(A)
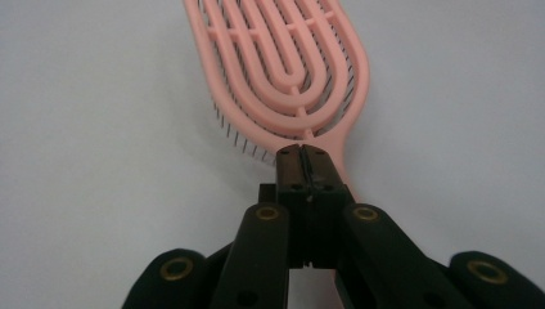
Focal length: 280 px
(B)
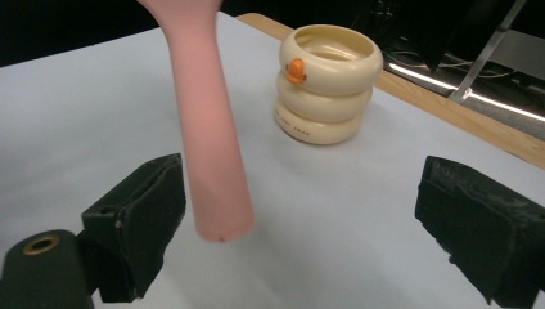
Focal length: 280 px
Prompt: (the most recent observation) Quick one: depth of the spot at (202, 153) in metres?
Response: 0.133

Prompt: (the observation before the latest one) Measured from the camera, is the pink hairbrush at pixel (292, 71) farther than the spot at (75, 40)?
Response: No

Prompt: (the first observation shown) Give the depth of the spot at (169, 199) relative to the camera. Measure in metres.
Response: 0.129

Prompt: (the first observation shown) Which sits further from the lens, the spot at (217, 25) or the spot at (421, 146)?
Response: spot at (421, 146)

